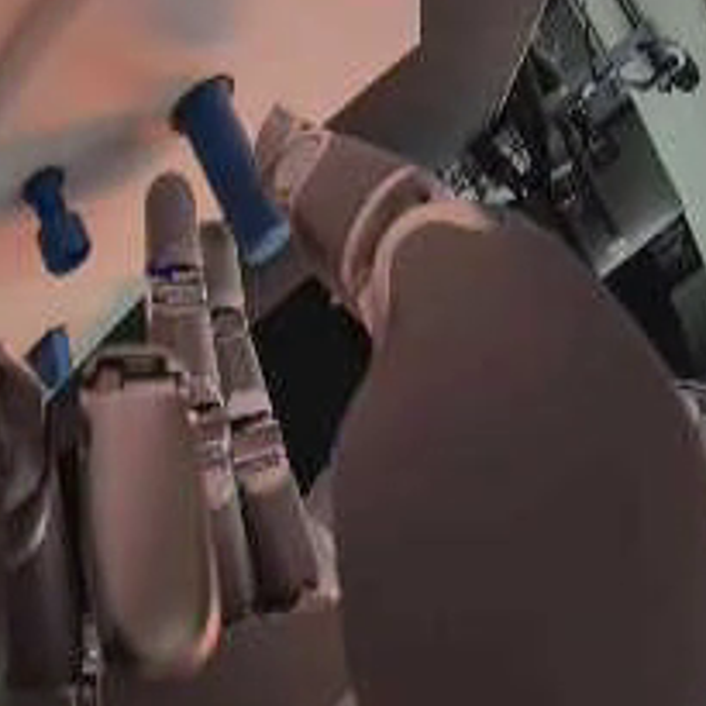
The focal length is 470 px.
please estimate depth for the spot at pixel (x=15, y=115)
(Unit: millimetres) Digits only.
Answer:
77
Please give distance of the spot at pixel (x=487, y=8) from the spot at pixel (x=163, y=29). (Unit: millimetres) Digits only.
Answer:
202
Work out whether the spot at pixel (x=163, y=29) or the spot at pixel (x=198, y=77) is the more distant one.
Answer:
spot at pixel (x=198, y=77)
How far away from the viewer does the spot at pixel (x=480, y=36) sit? (Unit: millimetres) Digits only.
Answer:
255
What distance separates the spot at pixel (x=487, y=8) from the camera? (Unit: millimetres) Digits only.
Answer:
224
